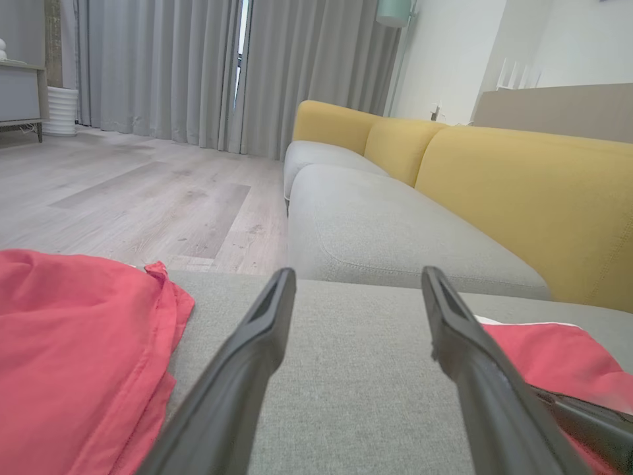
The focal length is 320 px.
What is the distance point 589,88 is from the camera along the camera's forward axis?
102.5cm

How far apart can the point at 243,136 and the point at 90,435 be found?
3.51 meters

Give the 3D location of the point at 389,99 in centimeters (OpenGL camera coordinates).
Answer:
(76.1, 143.7, -334.3)

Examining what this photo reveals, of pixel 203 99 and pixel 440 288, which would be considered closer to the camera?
pixel 440 288

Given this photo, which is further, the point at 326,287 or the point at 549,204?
the point at 549,204

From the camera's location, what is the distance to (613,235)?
601 mm

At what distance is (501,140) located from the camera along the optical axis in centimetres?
104.1

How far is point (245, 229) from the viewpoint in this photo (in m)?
1.54

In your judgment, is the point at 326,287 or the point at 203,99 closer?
the point at 326,287

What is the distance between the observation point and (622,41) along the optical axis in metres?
1.16

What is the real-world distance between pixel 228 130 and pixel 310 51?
1.12 meters

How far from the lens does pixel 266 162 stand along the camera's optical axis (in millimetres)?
3258

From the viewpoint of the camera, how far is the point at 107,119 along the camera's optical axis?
129.17 inches

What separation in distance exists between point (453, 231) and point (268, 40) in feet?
10.20

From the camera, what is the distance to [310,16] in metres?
3.14

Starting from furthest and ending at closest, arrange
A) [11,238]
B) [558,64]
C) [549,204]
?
[558,64] > [11,238] > [549,204]

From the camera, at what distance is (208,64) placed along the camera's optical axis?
319.8cm

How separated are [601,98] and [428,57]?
5.773ft

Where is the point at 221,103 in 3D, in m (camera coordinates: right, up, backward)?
(-0.916, 1.307, -3.321)

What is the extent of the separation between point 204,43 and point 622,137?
10.959ft

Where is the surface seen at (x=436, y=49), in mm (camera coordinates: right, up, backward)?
(883, 1391, -2332)

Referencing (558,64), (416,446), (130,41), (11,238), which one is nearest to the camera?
(416,446)

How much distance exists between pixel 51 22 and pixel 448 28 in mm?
2796
